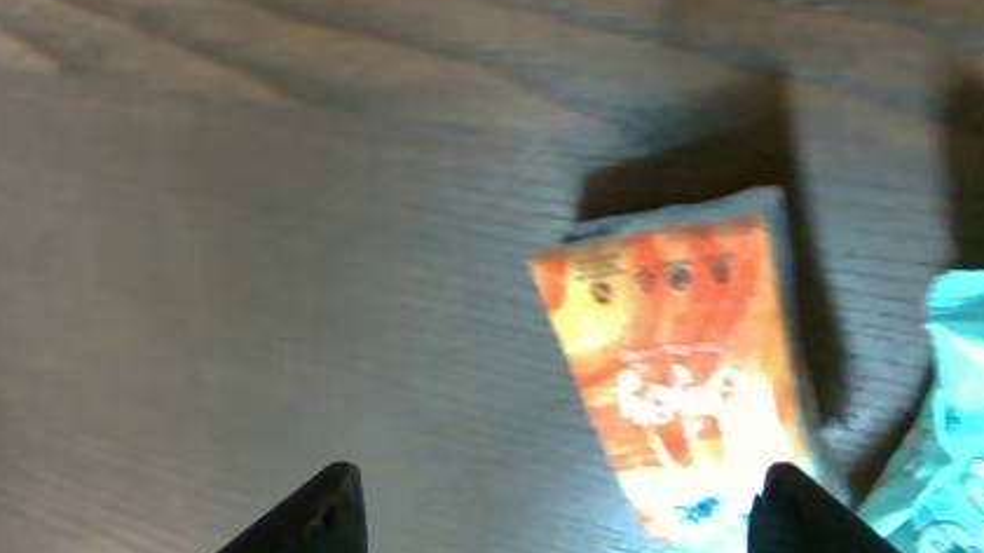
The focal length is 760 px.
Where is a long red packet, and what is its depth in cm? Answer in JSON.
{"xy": [661, 284], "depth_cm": 14.7}
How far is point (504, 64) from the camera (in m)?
0.175
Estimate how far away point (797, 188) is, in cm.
16.6
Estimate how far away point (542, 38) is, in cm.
17.0
